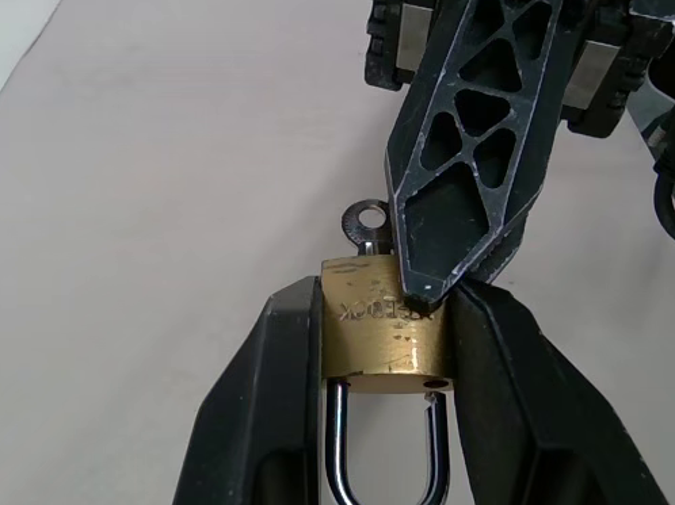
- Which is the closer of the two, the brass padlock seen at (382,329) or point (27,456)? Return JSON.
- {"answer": "brass padlock seen at (382,329)"}
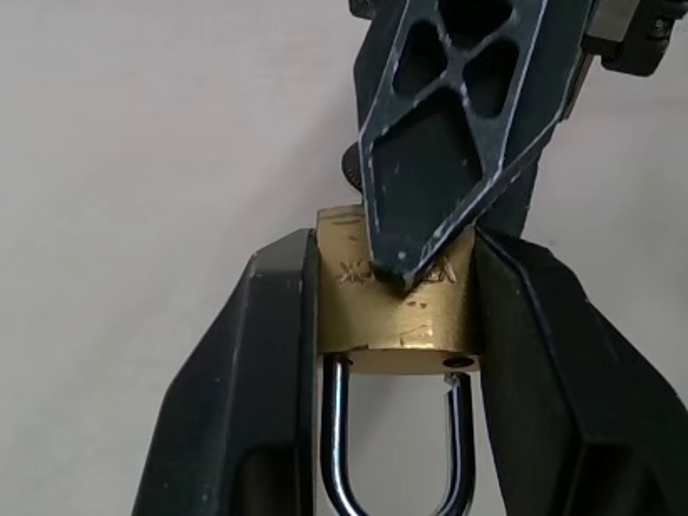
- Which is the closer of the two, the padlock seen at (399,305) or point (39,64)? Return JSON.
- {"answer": "padlock seen at (399,305)"}
